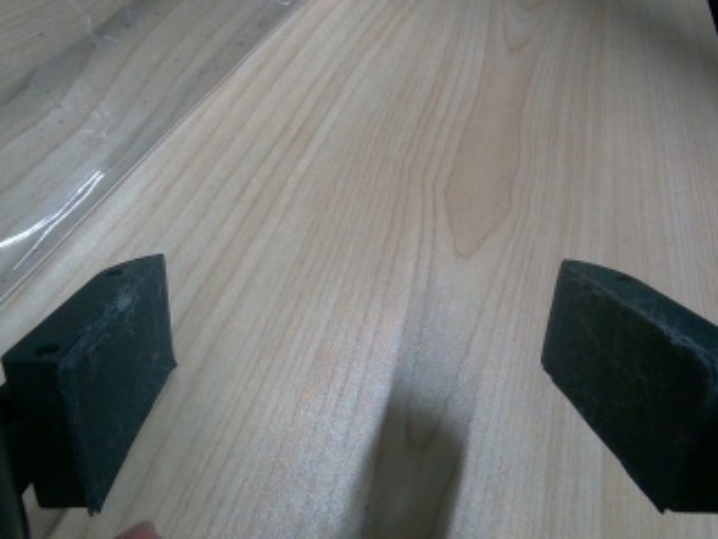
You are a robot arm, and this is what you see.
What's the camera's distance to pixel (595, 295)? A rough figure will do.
0.08 m
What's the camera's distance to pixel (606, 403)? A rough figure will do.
0.08 m
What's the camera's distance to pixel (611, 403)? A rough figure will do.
0.08 m
